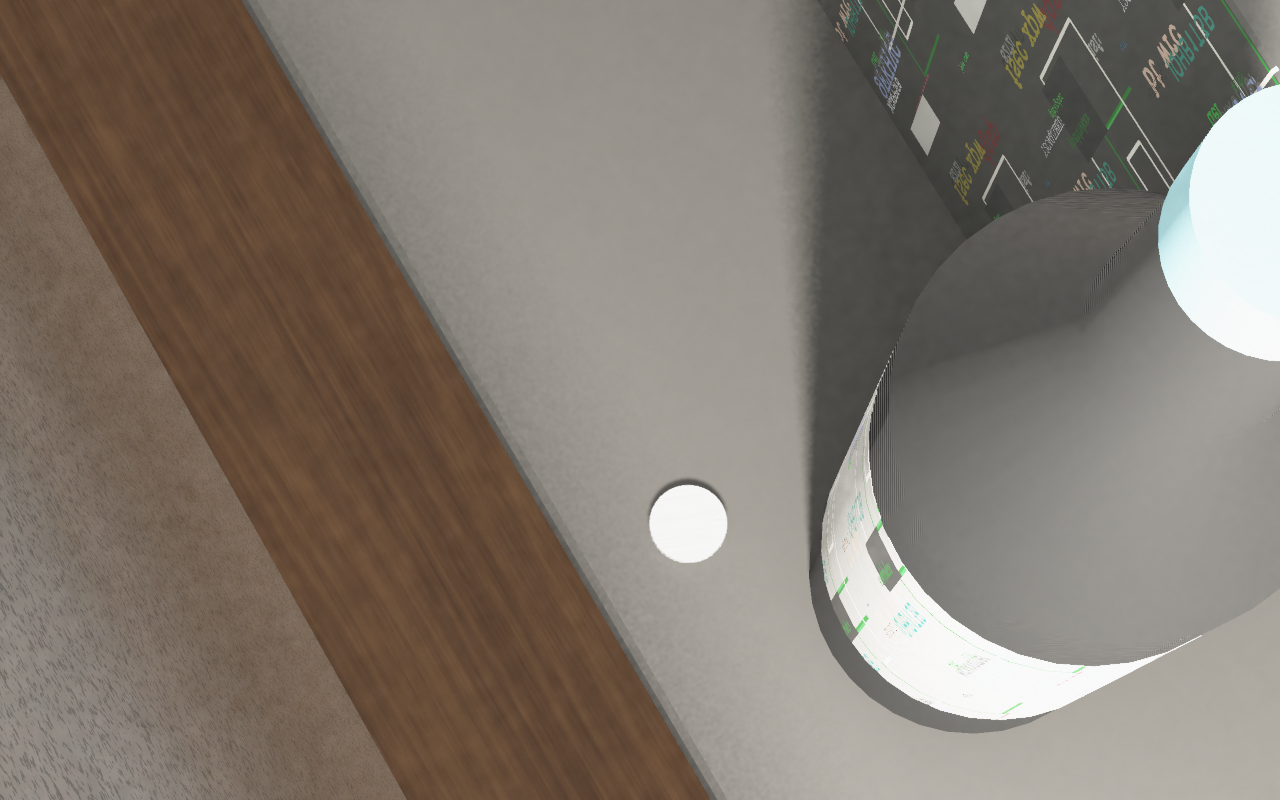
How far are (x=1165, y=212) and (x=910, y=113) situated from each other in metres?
0.289

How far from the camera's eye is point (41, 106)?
134.0 cm

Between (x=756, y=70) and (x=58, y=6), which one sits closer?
(x=756, y=70)

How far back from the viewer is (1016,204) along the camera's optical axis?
1.762 ft

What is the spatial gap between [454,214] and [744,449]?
93 mm

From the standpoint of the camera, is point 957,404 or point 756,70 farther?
point 756,70

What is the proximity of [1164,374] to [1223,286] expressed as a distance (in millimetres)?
39

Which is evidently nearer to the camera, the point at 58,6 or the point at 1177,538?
the point at 1177,538

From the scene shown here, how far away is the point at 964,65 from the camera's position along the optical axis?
52.0 cm

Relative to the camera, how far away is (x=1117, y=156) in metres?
0.462

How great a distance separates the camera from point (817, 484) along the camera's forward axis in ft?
1.893

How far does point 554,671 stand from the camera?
1272 millimetres

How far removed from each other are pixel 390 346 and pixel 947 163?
769 mm

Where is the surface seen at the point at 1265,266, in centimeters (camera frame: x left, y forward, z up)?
(-7.2, 27.7, 1.5)

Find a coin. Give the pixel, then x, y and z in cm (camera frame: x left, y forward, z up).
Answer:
[688, 523], at (-1.2, 57.3, -3.0)

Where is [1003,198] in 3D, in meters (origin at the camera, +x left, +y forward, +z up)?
(-0.083, 0.544, 0.046)

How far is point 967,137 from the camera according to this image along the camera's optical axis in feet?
1.789

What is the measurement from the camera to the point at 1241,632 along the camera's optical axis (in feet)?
1.869
